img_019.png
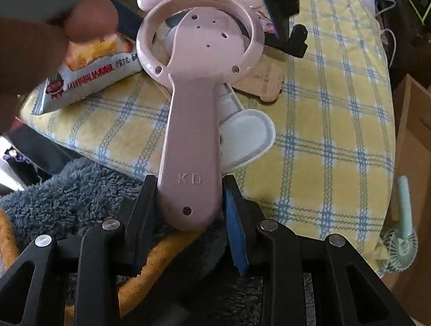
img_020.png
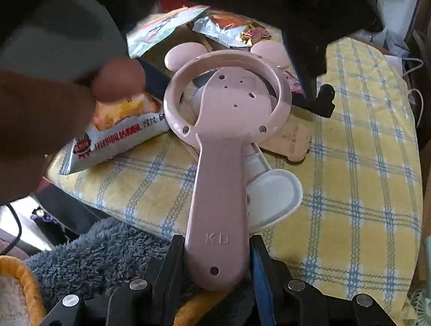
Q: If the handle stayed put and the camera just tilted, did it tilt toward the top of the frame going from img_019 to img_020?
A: Yes.
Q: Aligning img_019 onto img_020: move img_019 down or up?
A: Down.
